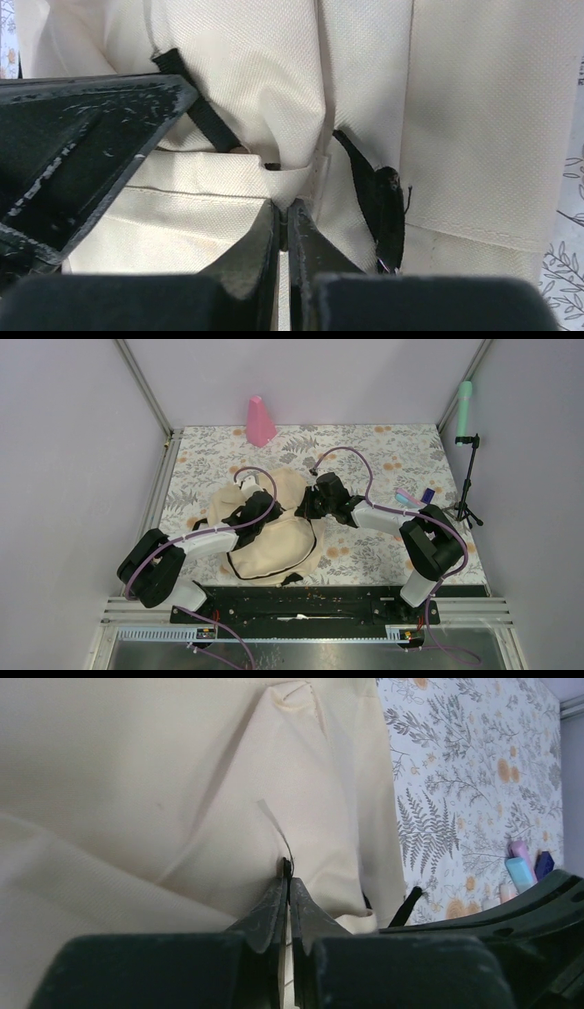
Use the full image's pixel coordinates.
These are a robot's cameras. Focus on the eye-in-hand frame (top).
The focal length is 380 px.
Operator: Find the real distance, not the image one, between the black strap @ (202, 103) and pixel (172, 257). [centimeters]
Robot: Approximately 7.9 cm
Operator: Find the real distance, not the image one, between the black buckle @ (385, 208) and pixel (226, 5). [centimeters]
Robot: Approximately 9.6 cm
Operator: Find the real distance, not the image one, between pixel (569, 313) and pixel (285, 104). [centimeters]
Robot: Approximately 14.9 cm
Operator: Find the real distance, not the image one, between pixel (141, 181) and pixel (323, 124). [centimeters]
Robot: Approximately 9.1 cm
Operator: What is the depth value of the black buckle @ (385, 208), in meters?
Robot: Approximately 0.140 m
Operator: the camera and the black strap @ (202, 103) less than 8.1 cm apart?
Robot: No
